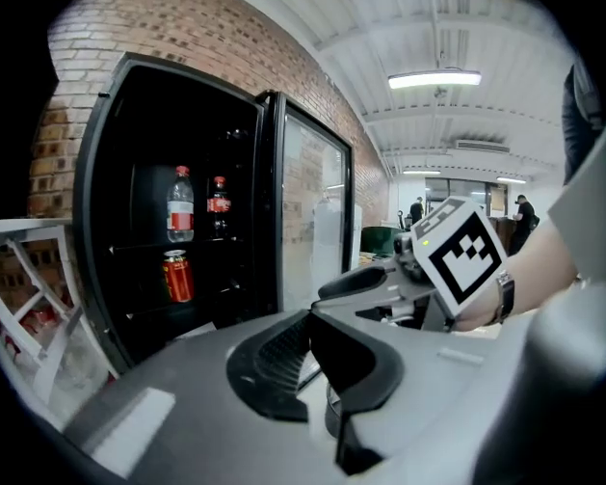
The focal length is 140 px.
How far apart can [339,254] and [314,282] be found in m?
0.165

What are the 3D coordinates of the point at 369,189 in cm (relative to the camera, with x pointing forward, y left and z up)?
(244.0, -121.8, 97.4)

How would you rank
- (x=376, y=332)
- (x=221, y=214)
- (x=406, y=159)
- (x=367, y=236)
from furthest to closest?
(x=406, y=159)
(x=367, y=236)
(x=221, y=214)
(x=376, y=332)

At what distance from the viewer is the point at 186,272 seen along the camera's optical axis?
28.4 centimetres

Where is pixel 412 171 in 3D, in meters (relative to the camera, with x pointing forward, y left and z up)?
(3.549, -3.361, 2.185)

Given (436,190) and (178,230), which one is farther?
(436,190)

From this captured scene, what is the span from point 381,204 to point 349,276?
3816mm

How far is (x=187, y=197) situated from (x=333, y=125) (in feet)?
5.304

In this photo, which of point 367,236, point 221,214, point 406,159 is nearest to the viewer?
point 221,214

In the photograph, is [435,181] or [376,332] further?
[435,181]

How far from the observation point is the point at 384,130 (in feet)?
7.843

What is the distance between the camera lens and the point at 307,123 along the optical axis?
351mm

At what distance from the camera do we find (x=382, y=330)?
6.8cm

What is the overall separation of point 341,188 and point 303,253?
30.3cm

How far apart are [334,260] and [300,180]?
1.093 feet

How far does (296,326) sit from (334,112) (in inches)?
75.67

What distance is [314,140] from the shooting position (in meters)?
0.390

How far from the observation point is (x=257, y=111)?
0.949 ft

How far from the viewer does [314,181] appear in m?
0.420

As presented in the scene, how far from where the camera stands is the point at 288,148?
326 mm

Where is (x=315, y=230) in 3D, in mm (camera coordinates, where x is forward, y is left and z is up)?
(452, -39, 36)

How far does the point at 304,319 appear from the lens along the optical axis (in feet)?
0.319
